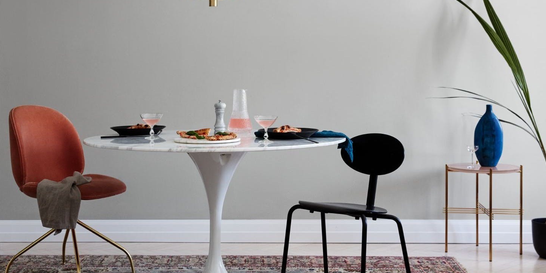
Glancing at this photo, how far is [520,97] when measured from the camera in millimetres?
3789

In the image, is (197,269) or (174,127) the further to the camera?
(174,127)

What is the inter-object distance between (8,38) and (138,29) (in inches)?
33.6

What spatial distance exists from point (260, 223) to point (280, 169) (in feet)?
1.26

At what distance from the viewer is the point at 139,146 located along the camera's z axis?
2.33 meters

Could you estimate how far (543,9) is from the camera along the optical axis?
408cm

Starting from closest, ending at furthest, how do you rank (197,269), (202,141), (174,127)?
(202,141) → (197,269) → (174,127)

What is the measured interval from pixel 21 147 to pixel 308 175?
1.84m

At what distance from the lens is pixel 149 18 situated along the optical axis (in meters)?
4.04

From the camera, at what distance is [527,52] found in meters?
4.10

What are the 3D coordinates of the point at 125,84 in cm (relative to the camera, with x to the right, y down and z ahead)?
(-98, -35, 405)

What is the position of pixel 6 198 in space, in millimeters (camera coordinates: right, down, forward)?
(-1771, 412, 4063)

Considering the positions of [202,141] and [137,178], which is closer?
[202,141]

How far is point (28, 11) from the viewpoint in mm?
3999

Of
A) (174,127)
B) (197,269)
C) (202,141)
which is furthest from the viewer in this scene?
(174,127)

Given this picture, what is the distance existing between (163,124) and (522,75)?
2245 mm

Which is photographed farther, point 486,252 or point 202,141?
point 486,252

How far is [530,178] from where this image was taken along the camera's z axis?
416cm

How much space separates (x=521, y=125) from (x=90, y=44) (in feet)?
9.51

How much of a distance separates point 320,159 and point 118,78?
145cm

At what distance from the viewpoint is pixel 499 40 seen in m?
3.77

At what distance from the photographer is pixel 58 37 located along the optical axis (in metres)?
4.02

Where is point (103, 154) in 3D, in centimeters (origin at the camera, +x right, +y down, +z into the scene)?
(-113, 12, 408)
